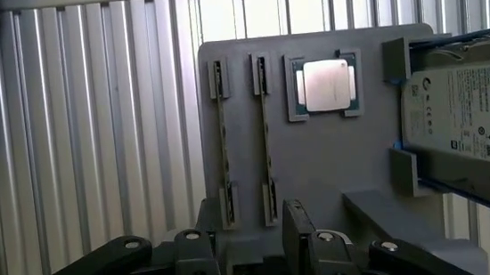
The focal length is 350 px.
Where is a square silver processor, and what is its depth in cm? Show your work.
Pixel: (326, 82)
Endpoints: (298, 87), (354, 83)
Size in the image = √((354 - 298)² + (87 - 83)²) = 56 px
True size ≈ 4.8 cm
Distance from the camera = focal length × true size / size in the image = 350 × 4.8 / 56 = 30.0 cm
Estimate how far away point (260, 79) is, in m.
0.281
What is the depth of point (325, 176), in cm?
31.1
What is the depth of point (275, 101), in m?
0.309
